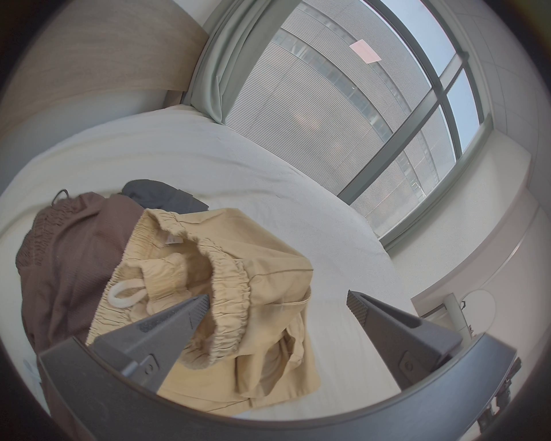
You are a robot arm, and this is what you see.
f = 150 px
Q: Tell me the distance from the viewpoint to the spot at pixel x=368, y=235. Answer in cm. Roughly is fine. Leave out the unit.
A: 109
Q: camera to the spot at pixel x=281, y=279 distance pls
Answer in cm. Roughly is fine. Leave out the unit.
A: 12
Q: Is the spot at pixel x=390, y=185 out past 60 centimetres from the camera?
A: Yes
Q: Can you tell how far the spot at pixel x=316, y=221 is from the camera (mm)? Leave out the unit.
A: 610
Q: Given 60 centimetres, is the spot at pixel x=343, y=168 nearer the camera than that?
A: No
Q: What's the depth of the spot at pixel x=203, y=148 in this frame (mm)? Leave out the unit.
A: 465
